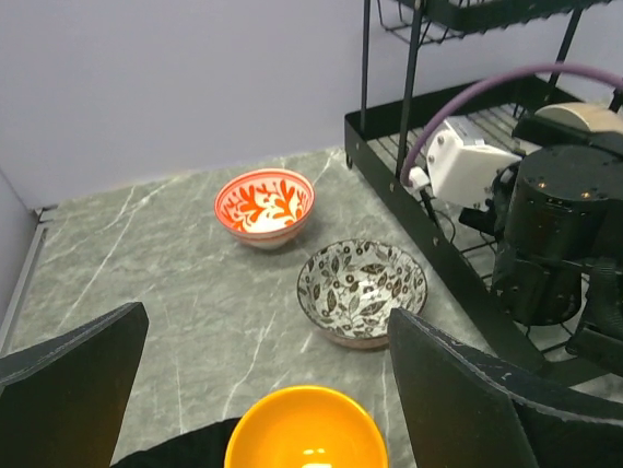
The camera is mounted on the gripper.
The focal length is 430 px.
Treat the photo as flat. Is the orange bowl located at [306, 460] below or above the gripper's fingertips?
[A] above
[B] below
B
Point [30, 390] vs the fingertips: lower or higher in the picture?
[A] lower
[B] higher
A
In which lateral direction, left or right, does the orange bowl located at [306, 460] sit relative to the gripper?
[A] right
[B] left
A
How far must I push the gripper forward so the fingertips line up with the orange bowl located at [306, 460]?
11 millimetres
